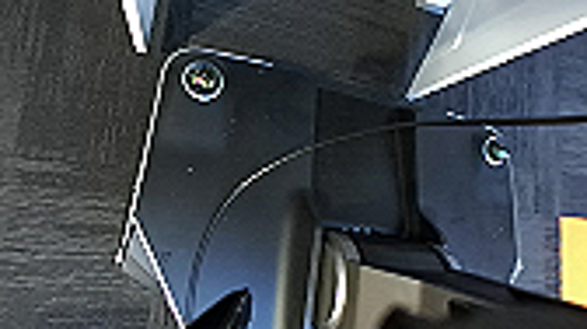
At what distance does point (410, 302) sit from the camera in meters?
0.267

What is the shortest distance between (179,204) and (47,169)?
389 millimetres

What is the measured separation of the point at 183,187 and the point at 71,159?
0.364 metres

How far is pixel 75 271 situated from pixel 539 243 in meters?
1.282

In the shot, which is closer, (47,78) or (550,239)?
(47,78)

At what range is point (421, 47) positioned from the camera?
3.007 feet

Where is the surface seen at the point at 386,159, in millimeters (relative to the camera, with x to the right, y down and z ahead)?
(171, -25, 553)

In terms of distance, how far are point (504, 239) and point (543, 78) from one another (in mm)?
845

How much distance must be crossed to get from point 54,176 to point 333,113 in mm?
538

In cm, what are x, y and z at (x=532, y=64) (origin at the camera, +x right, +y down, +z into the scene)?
(84.0, -37.4, 107.3)

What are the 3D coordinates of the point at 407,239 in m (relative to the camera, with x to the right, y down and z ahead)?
(0.163, 0.092, 0.433)

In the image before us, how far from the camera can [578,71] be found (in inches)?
45.09

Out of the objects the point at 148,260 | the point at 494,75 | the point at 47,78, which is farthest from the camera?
the point at 494,75

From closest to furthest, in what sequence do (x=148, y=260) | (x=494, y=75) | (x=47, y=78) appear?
(x=148, y=260)
(x=47, y=78)
(x=494, y=75)

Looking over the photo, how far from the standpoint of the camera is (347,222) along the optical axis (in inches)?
19.18

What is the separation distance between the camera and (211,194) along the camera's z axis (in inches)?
15.72

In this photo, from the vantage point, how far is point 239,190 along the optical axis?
1.336ft

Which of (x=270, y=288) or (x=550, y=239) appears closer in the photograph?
(x=270, y=288)

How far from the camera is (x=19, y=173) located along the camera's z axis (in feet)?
1.892

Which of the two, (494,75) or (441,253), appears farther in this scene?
(494,75)

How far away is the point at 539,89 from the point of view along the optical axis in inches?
42.35

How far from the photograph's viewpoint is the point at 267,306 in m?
0.391

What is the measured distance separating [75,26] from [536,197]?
52.86 inches
